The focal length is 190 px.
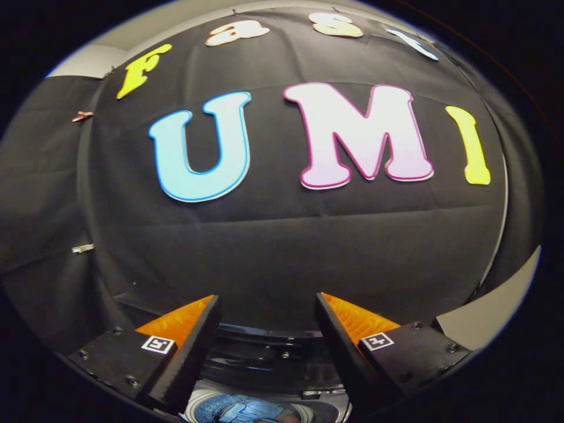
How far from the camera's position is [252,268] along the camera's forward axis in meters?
0.469

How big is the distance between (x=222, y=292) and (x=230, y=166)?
15.79 inches

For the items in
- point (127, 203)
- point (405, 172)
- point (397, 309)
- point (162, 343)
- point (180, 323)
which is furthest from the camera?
point (127, 203)

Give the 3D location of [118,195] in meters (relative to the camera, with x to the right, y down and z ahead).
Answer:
(-0.572, -0.075, 0.498)

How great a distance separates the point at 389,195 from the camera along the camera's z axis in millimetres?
399

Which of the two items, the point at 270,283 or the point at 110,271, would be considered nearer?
the point at 270,283

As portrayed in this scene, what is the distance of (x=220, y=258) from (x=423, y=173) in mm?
588

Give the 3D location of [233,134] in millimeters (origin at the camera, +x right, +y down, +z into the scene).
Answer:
(-113, -215, 420)

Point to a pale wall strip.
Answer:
(492,311)

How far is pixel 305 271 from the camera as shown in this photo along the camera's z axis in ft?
1.483

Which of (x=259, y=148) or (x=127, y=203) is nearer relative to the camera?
(x=259, y=148)

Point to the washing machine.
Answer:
(263, 358)

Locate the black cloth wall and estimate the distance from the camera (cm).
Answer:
[263, 235], 45.3 cm

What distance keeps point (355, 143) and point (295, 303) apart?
0.488 metres

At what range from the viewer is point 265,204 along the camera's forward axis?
441 mm

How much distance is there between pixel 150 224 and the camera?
49.4 cm

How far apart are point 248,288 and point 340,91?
637mm

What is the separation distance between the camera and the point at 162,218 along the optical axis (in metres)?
0.485

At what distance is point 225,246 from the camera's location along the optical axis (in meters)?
0.471

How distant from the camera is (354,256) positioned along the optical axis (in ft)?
1.412
